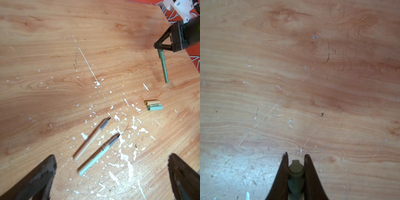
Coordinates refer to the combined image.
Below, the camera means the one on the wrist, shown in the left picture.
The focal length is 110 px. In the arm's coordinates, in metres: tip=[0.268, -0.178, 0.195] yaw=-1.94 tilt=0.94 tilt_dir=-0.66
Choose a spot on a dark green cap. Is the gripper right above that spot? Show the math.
Dark green cap: pixel (160, 53)
Going straight down, the gripper lands at: (79, 154)
Offset right in the image ≈ 0.231 m
Offset up in the image ≈ 0.285 m
Image right, in the arm's axes = (cos(yaw), sin(yaw)) = (cos(-1.94), sin(-1.94)) = (-0.361, -0.933)
Image up, in the arm's axes = (-sin(yaw), cos(yaw)) = (0.933, -0.361)
Move = offset right × image right + offset up × image up = 0.231 × (-0.361, -0.933) + 0.285 × (0.933, -0.361) = (0.183, -0.318) m
New position = tip + move = (0.268, -0.178) + (0.183, -0.318) = (0.451, -0.496) m
Distance to move = √(0.183² + (-0.318)²) = 0.367 m
Lined up (within 0.02 m)? 0.367 ≥ 0.02, so no
